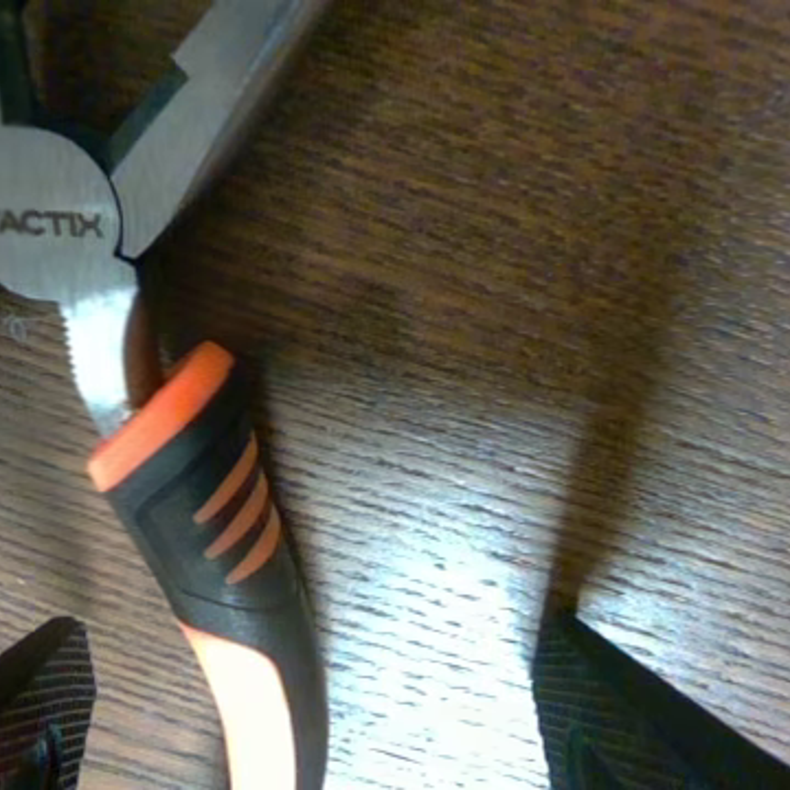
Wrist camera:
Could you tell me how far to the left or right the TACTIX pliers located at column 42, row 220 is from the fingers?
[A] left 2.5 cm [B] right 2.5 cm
A
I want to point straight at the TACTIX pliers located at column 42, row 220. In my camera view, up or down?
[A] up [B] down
A
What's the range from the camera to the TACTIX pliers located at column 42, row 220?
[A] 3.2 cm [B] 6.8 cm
B
